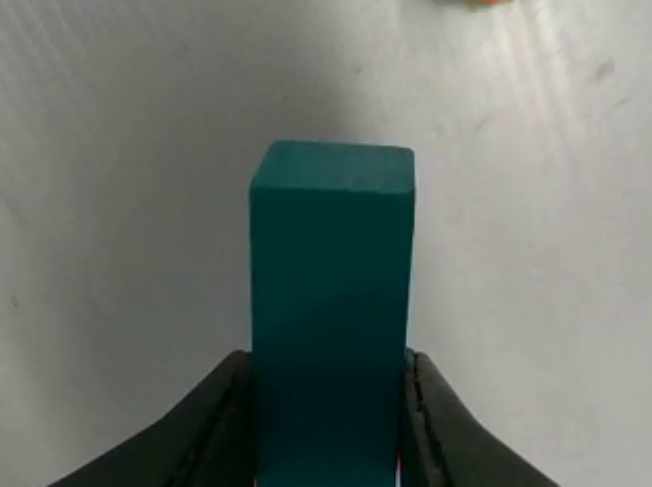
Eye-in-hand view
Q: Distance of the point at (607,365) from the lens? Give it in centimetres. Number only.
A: 20.0
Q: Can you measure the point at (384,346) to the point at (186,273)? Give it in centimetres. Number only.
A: 7.5
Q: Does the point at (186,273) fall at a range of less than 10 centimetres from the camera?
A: no
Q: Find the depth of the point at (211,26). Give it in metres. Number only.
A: 0.174
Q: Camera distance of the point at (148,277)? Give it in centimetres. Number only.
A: 19.3
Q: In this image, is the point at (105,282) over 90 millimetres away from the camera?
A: yes
